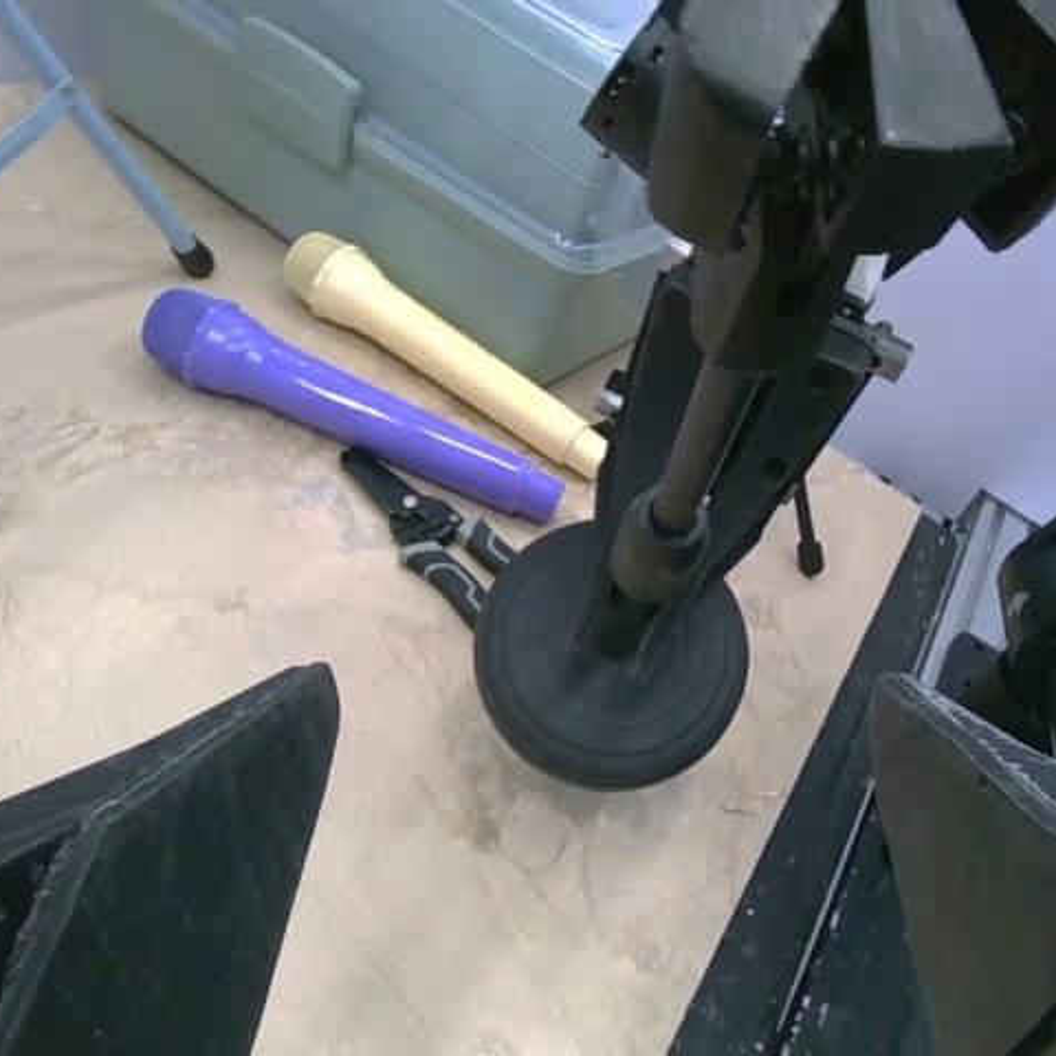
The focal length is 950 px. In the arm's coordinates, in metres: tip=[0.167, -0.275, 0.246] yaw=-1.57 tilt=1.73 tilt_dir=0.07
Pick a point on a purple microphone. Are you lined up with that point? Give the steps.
Purple microphone: at (212, 346)
Where the gripper would land, going straight down: (601, 689)
Offset right in the image ≈ -0.163 m
Offset up in the image ≈ 0.338 m
Image right, in the arm's axes = (cos(yaw), sin(yaw)) = (cos(-1.57), sin(-1.57)) = (0.001, -1.000)
Image up, in the arm's axes = (-sin(yaw), cos(yaw)) = (1.000, 0.001)
Move = offset right * image right + offset up * image up = -0.163 * (0.001, -1.000) + 0.338 * (1.000, 0.001) = (0.338, 0.163) m
Goal = tip + move = (0.167, -0.275) + (0.338, 0.163) = (0.505, -0.112) m
Length of the move = sqrt(0.338^2 + 0.163^2) = 0.375 m
Lined up (within 0.02 m)? 0.375 >= 0.02, so no
